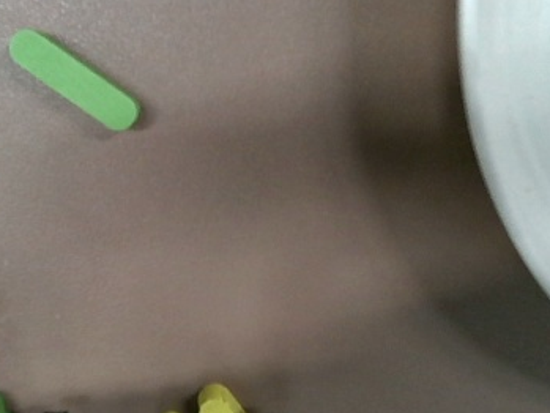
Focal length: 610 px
Operator: How much distance separates the camera from the spot at pixel x=111, y=353, in centimeters? No need to be exact.
Robot: 16 cm
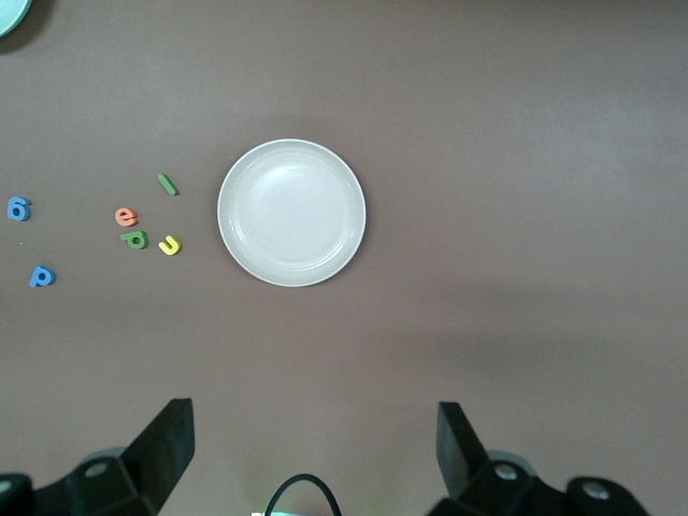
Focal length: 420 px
Operator: How much distance separates the camera from the beige plate at x=291, y=213, in centimeters? No need to be exact.
Robot: 58 cm
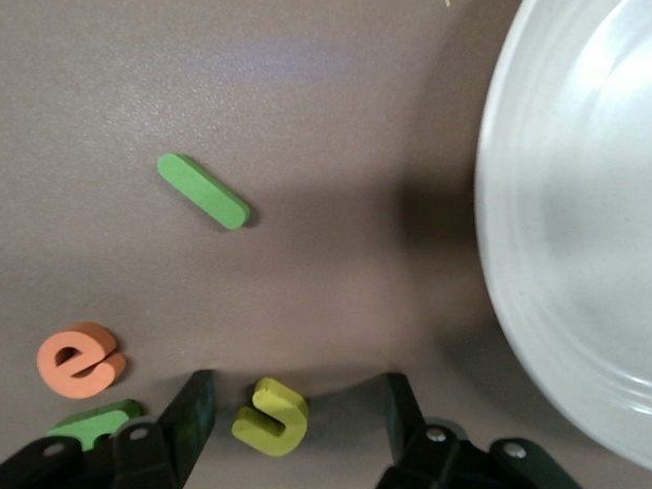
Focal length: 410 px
Operator: How much distance separates the camera from the beige plate at x=582, y=200, in centimeters? No need to be exact.
Robot: 13 cm
